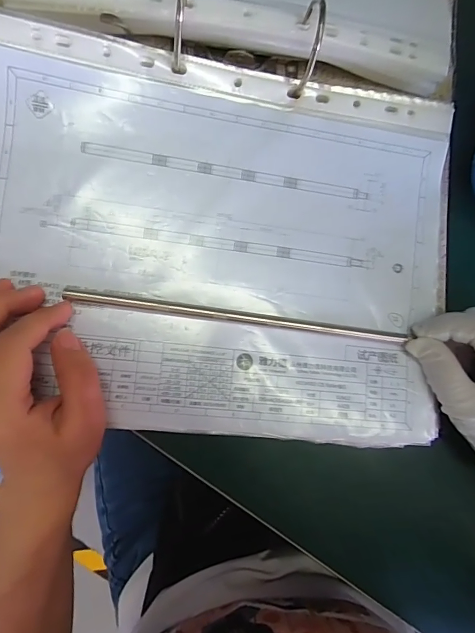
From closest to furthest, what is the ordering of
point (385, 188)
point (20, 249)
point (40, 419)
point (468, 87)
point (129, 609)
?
point (40, 419) < point (20, 249) < point (385, 188) < point (129, 609) < point (468, 87)

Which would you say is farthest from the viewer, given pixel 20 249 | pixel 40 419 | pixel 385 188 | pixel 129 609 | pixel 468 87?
pixel 468 87

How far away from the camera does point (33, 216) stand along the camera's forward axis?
239mm

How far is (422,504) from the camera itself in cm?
39.4

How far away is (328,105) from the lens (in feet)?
0.88

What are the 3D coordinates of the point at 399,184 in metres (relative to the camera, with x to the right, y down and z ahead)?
(0.112, -0.092, 0.275)

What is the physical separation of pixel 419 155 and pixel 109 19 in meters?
0.22

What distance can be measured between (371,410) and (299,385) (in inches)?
2.06

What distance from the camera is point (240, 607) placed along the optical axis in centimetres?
27.6

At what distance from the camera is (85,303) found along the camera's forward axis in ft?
0.80

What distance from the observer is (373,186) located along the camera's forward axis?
274 mm

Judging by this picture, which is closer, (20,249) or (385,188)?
(20,249)

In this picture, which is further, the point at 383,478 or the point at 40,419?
the point at 383,478

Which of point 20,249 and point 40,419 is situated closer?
point 40,419

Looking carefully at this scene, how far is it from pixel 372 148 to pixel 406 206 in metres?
0.05

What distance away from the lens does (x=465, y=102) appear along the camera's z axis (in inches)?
21.42

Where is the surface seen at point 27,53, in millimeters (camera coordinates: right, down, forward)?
(-123, -154, 232)

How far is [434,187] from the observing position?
0.28 m

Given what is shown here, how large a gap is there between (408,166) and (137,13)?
0.20 metres

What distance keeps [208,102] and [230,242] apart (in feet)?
0.30

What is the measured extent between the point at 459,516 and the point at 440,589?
0.09 meters

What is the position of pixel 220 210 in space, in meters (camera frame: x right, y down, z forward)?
(-0.011, -0.069, 0.256)

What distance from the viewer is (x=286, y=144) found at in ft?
0.87
